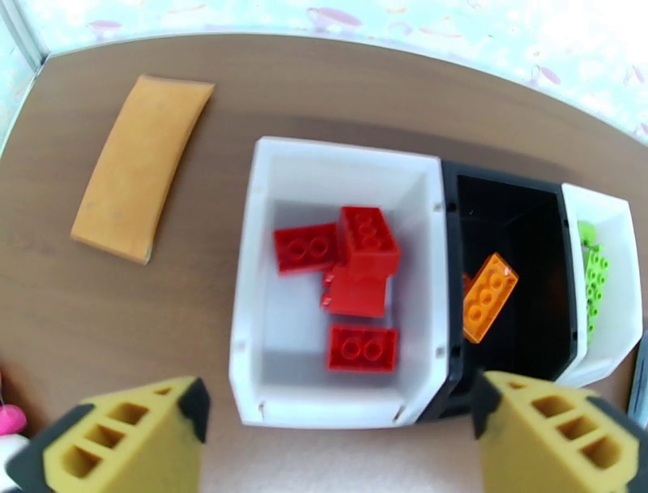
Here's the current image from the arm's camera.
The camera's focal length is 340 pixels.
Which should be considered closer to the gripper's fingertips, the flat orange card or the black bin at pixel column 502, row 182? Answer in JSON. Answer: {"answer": "black bin"}
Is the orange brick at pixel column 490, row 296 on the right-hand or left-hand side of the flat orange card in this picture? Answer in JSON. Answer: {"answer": "right"}
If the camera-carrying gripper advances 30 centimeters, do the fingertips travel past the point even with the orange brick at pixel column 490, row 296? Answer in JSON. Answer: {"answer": true}
